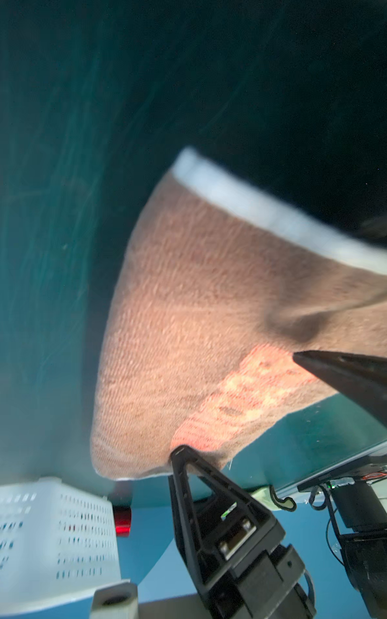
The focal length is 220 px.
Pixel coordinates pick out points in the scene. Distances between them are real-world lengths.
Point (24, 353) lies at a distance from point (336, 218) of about 149 mm.
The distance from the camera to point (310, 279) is 79 mm.
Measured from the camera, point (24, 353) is 117 mm away.
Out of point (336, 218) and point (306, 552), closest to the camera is point (336, 218).
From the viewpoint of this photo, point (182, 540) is 175 mm away.
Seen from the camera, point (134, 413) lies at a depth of 127 mm.
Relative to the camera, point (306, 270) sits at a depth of 76 mm.
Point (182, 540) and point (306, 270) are 226 mm apart.
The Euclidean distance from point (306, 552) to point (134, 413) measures 730 mm.
